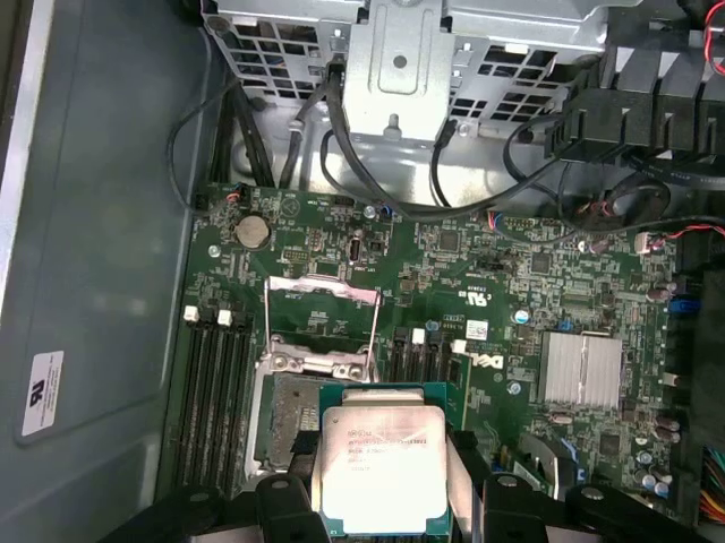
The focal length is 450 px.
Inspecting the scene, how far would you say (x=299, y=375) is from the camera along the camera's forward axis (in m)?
0.27

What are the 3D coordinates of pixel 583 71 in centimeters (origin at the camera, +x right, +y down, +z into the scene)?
(11.2, -10.3, 22.2)

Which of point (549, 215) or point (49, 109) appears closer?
point (49, 109)

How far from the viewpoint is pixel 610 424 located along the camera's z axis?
10.72 inches

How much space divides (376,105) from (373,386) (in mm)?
125

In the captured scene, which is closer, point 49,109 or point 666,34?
point 49,109

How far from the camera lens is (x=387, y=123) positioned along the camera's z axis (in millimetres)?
205

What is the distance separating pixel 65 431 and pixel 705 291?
0.33 m

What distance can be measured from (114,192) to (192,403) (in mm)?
137

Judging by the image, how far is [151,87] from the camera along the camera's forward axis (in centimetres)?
22.2

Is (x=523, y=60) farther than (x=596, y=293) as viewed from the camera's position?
No

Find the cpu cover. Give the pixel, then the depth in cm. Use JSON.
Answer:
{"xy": [321, 360], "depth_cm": 26.9}

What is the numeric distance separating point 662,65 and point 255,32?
0.20m

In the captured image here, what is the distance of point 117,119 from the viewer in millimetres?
195

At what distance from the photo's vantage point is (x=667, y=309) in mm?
275

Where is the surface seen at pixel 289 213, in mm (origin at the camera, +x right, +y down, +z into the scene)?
(-44, -40, 285)

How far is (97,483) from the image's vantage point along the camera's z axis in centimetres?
21.7

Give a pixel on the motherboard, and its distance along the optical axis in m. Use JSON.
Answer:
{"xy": [488, 328], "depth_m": 0.278}

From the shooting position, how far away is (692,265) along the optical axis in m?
0.27
